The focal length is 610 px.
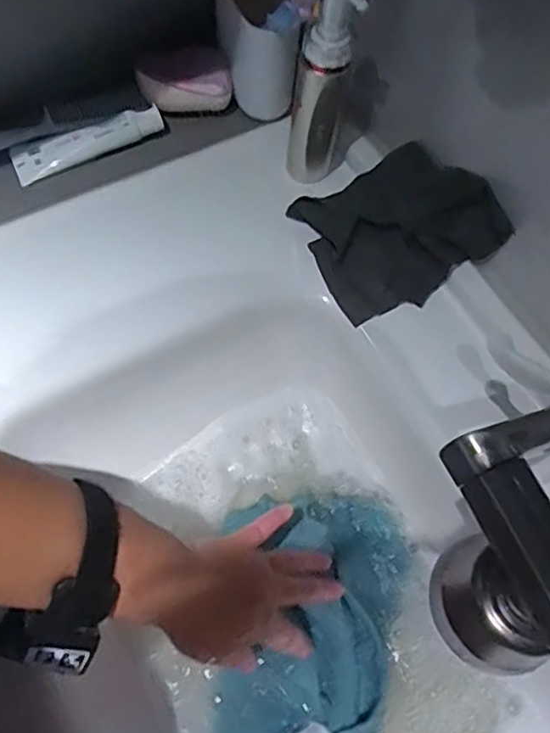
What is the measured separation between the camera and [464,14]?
434 millimetres

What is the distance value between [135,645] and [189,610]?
0.378 ft

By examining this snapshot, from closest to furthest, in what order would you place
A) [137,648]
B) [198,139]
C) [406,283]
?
[137,648] → [406,283] → [198,139]

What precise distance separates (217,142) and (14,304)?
9.50 inches

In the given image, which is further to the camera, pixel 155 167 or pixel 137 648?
pixel 155 167

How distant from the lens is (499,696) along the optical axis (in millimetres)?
471

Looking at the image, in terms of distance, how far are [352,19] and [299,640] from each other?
0.45 m

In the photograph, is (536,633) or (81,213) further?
(81,213)

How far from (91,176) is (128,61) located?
0.12 meters

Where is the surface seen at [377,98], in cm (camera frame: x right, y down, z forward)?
(9.1, -23.8, 53.7)

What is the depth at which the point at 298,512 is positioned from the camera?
51.4cm

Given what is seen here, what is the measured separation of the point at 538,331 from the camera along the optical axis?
0.48 metres

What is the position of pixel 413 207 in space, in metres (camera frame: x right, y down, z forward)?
(0.115, -0.132, 0.503)

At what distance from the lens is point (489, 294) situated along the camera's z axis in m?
0.50

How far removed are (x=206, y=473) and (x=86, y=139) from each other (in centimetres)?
31.7

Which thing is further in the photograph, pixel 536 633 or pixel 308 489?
pixel 308 489

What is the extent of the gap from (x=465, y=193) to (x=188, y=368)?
0.27 meters

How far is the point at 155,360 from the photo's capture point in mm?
497

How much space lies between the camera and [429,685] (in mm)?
478

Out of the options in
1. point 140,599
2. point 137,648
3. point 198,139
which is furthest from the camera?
point 198,139

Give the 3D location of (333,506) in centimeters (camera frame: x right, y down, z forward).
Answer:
(5.1, 12.2, 53.2)

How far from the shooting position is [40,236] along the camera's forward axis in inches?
20.70

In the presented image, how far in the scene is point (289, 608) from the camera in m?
0.44
